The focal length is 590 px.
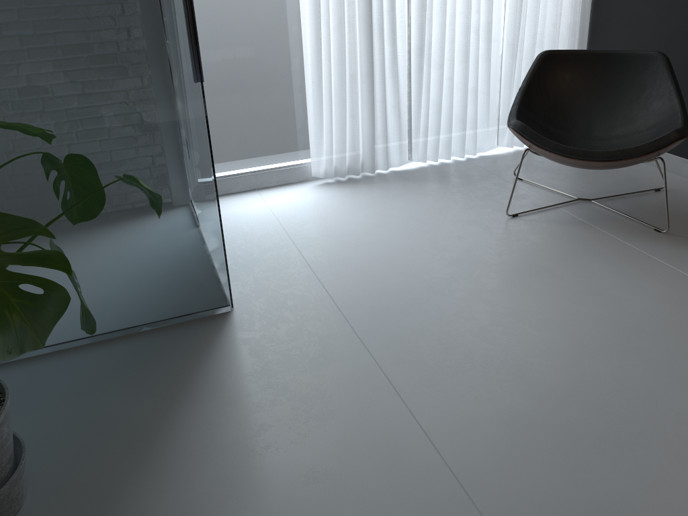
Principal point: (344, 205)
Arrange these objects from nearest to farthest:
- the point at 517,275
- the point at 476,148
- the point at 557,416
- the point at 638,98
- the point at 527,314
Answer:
the point at 557,416 → the point at 527,314 → the point at 517,275 → the point at 638,98 → the point at 476,148

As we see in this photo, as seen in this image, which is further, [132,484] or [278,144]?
[278,144]

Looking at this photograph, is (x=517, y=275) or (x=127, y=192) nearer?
(x=127, y=192)

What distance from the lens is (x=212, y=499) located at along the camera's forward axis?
141cm

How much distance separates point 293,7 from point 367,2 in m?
0.39

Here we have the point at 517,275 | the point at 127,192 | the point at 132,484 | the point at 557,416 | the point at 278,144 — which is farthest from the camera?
the point at 278,144

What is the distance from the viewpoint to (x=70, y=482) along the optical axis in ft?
4.85

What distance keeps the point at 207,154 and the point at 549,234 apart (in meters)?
1.56

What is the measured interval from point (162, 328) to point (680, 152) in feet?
9.16

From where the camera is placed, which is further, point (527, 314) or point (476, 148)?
point (476, 148)

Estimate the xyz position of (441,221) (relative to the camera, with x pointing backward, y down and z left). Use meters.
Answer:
(-2.82, 0.08, -0.47)

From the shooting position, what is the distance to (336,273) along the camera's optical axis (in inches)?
94.5

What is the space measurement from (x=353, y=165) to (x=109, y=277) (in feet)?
5.69

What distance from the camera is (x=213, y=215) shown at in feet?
6.67

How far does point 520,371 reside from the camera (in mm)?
1790

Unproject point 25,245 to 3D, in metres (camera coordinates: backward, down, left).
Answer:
(-1.37, 0.09, 0.74)

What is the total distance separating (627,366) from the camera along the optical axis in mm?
1786

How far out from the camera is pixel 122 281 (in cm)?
200

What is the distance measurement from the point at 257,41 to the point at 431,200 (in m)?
1.23

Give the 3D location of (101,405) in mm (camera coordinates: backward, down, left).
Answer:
(-1736, 586, 709)

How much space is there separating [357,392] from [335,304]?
0.49m

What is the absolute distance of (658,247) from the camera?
248cm

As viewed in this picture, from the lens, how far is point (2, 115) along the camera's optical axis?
1.70m
